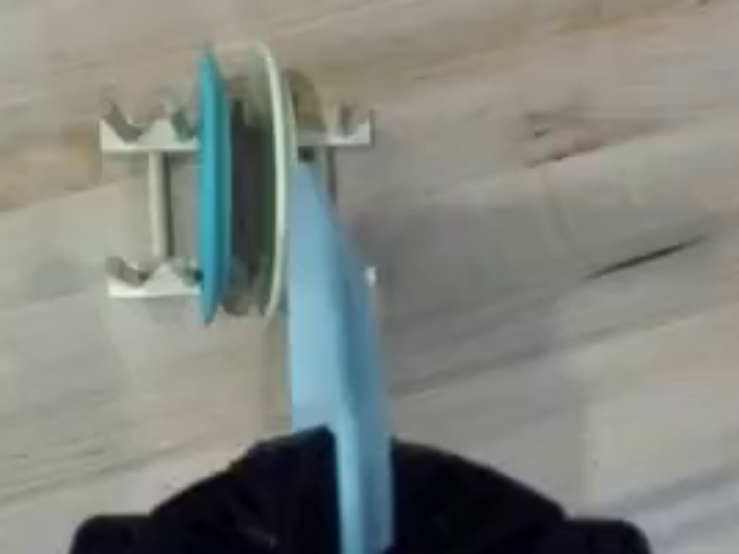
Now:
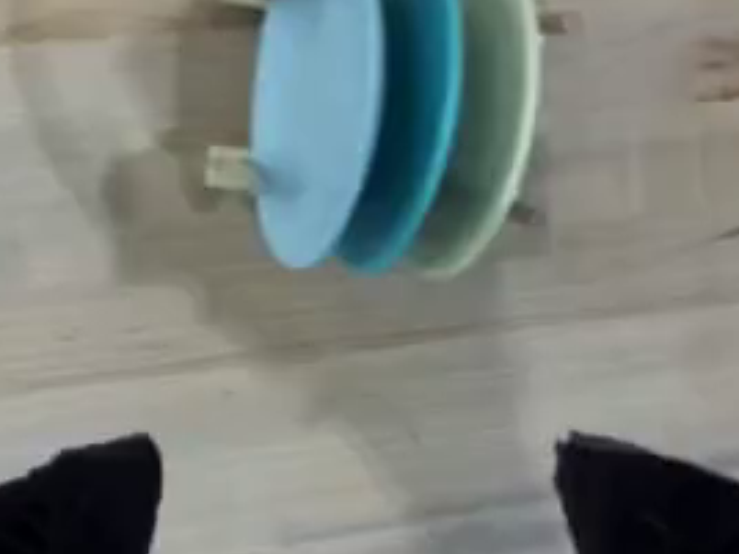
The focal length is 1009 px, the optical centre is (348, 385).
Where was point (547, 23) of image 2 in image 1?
[374, 124]
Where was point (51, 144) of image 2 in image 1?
out of view
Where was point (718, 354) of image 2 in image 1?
[627, 386]
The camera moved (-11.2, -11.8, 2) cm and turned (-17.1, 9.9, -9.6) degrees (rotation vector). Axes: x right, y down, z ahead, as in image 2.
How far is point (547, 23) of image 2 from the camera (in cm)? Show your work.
In image 1: (374, 124)
Lens distortion: small
With the camera's turn undone = (374, 124) rotated by (17.1, -9.9, 9.6) degrees = (267, -244)
Disparity in x = 267 - 547 = -280 px
Pixels from centre = 267 - 348 = -81 px
Depth = (focal length × move right - pixels from centre × move ahead) / disparity = (1009 × (-11.2) - (-81) × 2) / (-280) = (-11300.8 - (-162)) / (-280) = -11138.8 / (-280) = 39.8 cm
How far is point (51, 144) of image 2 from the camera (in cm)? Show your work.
In image 1: out of view, so can't triangulate
Depth ≈ 38.8 cm
